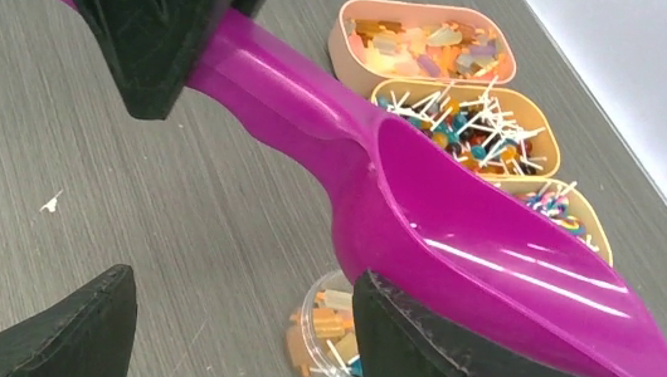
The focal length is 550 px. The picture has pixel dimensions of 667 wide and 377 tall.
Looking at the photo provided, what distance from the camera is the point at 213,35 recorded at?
0.489 ft

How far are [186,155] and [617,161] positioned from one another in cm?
47.3

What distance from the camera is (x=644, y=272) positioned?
0.57 metres

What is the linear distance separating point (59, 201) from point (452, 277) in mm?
332

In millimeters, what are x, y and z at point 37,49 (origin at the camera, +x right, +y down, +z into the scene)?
(-253, -120, 438)

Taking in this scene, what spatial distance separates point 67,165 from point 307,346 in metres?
0.23

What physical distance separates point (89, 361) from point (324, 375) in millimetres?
293

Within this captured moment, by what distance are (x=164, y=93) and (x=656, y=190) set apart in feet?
2.08

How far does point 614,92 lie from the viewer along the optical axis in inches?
27.24

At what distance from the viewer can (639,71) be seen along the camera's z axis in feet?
2.19

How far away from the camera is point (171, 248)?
0.40 m

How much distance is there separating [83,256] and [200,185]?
0.359ft

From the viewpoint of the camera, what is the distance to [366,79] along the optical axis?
516 mm

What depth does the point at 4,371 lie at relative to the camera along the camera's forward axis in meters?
0.07

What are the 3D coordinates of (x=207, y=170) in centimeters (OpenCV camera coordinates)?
(-10.5, -1.5, 44.2)

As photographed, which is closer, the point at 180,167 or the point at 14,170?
the point at 14,170

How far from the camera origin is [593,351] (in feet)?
0.52

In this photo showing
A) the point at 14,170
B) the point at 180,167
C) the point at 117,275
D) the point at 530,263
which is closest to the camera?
the point at 117,275

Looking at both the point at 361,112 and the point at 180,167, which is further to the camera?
the point at 180,167

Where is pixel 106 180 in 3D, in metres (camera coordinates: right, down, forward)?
(-0.176, -0.007, 0.403)

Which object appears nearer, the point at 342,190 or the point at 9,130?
the point at 342,190

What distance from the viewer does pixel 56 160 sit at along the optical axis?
1.298 feet

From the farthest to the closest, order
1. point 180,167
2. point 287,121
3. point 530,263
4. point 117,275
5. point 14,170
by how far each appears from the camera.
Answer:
point 180,167 > point 14,170 > point 530,263 > point 287,121 > point 117,275
